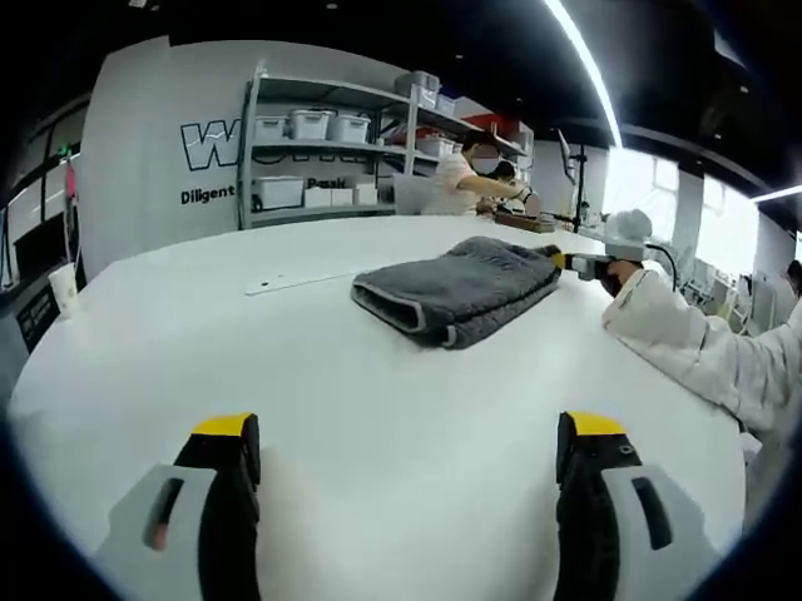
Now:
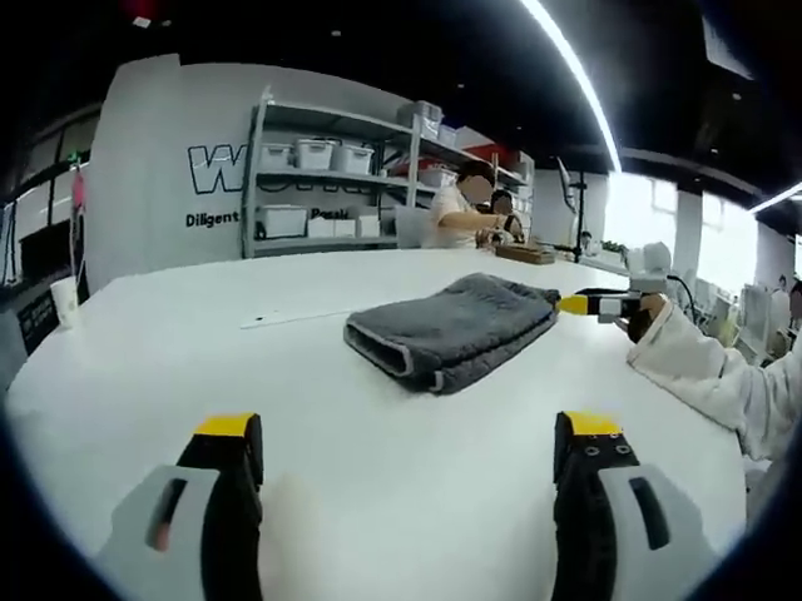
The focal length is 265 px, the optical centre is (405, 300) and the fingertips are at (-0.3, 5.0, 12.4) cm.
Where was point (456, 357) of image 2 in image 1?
[467, 313]
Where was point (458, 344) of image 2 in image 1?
[467, 302]
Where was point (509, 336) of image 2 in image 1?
[516, 295]
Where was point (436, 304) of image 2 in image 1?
[442, 265]
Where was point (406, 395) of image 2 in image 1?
[418, 349]
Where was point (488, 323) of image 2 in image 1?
[494, 283]
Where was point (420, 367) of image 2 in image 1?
[433, 322]
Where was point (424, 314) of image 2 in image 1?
[431, 274]
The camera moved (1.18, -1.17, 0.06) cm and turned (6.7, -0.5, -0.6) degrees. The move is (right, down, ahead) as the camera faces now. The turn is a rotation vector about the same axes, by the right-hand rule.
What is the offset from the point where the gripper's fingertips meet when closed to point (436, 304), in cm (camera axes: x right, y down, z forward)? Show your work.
Match in image 1: (442, 265)
Lens distortion: small
Without the rotation = (442, 265) rotated by (-6.7, 0.5, 0.6) degrees = (444, 297)
Disparity in x = 444 - 436 = 8 px, too small to triangulate
Depth: about 35.8 cm
Right of the camera = (x - centre x) * depth / focal length = (436 - 405) * 35.8 / 265 = 4.2 cm
Down from the camera = (y - centre y) * depth / focal length = (304 - 300) * 35.8 / 265 = 0.5 cm
Offset = (right, down, depth) - fingertips = (4.2, 0.5, 35.8) - (-0.3, 5.0, 12.4) = (4.5, -4.5, 23.4) cm
Between the fingers? no
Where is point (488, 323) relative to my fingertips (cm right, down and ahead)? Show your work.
Match in image 1: (494, 283)
Lens distortion: small
Without the rotation = (494, 283) rotated by (-6.7, 0.5, 0.6) degrees = (497, 315)
Disparity in x = 497 - 488 = 9 px, too small to triangulate
Depth: about 30.5 cm
Right of the camera: about 9.8 cm
Down from the camera: about 2.8 cm
Offset = (right, down, depth) - fingertips = (9.8, 2.8, 30.5) - (-0.3, 5.0, 12.4) = (10.1, -2.2, 18.1) cm
Between the fingers? no
